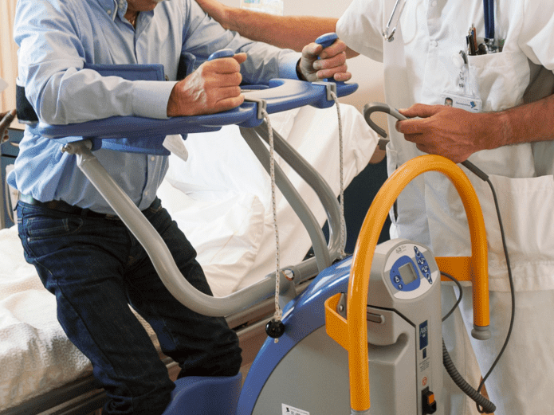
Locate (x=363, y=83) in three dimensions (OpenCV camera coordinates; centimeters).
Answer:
(34, -49, 340)

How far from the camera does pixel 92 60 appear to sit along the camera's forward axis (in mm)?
1821

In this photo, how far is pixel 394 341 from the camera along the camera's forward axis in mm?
1631

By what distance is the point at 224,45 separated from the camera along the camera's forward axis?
2.09 metres

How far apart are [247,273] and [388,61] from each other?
84cm

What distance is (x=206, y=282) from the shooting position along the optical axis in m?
2.11

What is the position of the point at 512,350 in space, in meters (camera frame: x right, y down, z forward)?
(0.50, 0.30, 1.94)

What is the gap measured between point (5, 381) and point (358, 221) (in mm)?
1633

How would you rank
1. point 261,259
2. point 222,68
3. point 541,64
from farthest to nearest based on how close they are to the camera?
point 261,259
point 541,64
point 222,68

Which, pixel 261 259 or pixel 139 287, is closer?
pixel 139 287

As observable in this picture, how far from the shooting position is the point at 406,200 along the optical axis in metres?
2.09

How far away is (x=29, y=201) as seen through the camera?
1961mm

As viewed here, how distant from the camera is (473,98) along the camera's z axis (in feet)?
6.13

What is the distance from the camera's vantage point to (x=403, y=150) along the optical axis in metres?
2.07

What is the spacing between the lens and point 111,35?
1.85m

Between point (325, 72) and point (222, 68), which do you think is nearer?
point (222, 68)

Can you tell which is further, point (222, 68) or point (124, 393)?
point (124, 393)

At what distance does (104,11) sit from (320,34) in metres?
0.70

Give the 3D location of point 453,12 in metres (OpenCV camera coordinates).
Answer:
(0.38, -0.43, 1.89)

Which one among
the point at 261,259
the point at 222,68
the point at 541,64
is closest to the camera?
the point at 222,68

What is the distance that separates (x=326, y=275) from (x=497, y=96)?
54 centimetres

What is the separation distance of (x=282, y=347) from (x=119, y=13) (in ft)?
2.64

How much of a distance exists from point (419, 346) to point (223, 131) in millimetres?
1647
